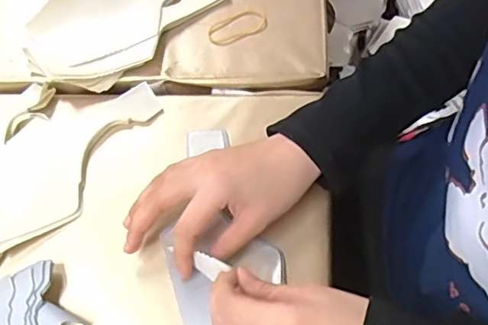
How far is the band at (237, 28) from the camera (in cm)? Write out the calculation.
Edges: (208, 38), (266, 16)
Real span ≈ 5.7 cm
Span in pixels = √((266 − 208)² + (38 − 16)²) = 62 px
Focal length ≈ 530 px
Distance from the camera = focal length × real span ÷ span in pixels = 530 × 5.7 ÷ 62 = 48.7 cm
